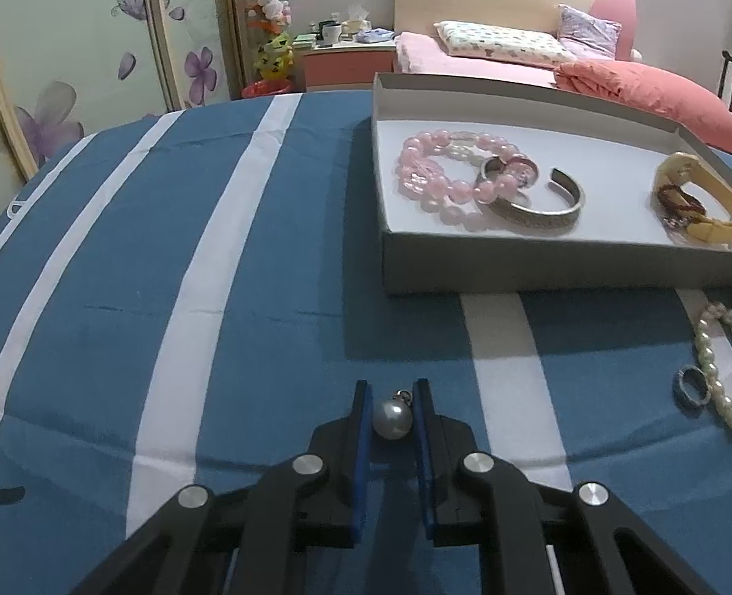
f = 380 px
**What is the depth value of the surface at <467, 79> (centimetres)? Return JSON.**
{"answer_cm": 26.7}

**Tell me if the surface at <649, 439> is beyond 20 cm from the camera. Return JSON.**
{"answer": false}

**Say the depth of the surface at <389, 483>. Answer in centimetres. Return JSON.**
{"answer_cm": 11.1}

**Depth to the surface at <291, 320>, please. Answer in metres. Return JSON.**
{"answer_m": 0.155}

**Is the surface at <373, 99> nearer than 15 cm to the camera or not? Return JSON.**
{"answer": false}

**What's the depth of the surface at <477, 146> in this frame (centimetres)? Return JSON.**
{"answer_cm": 22.9}

